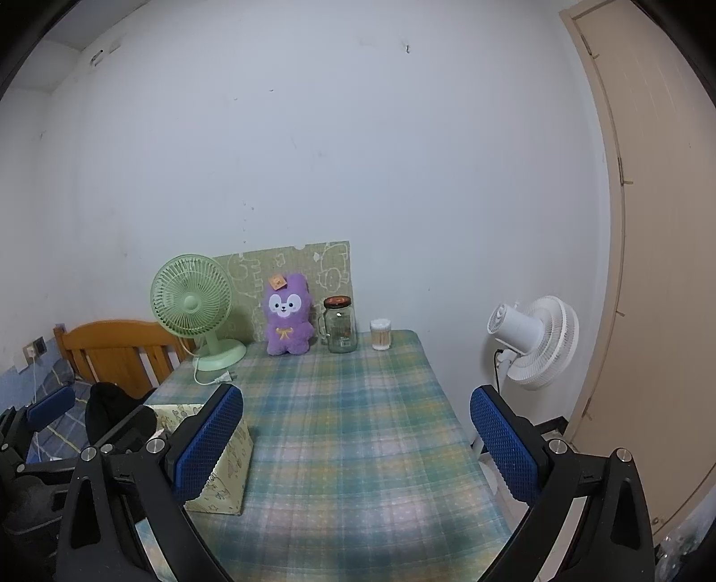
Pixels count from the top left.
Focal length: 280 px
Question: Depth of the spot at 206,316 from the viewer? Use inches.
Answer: 24.1

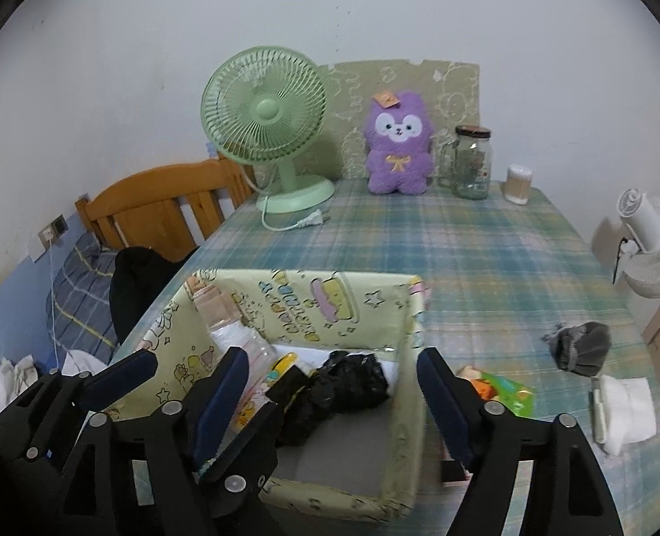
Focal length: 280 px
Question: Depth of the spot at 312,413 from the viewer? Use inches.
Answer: 7.1

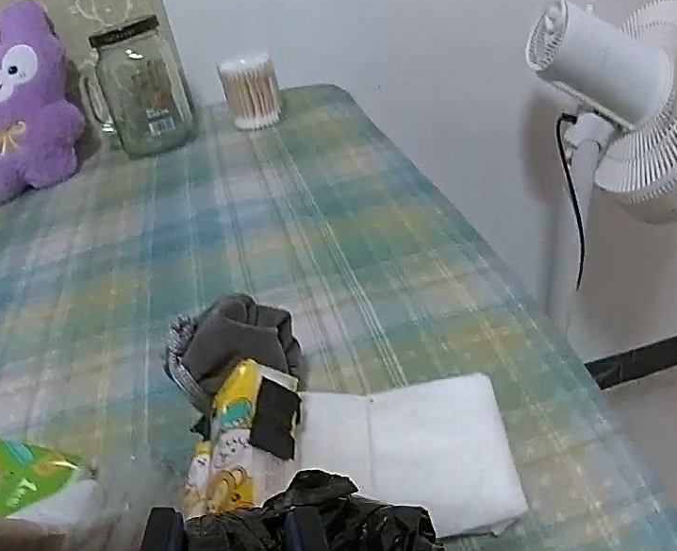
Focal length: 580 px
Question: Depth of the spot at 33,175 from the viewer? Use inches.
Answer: 21.8

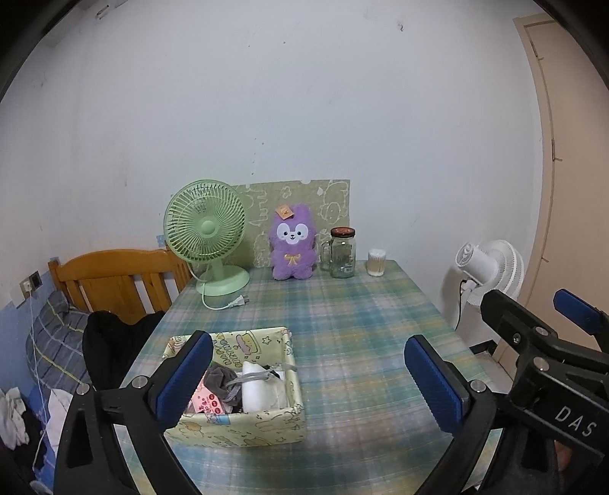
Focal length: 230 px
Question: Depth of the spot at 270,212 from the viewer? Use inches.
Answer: 28.6

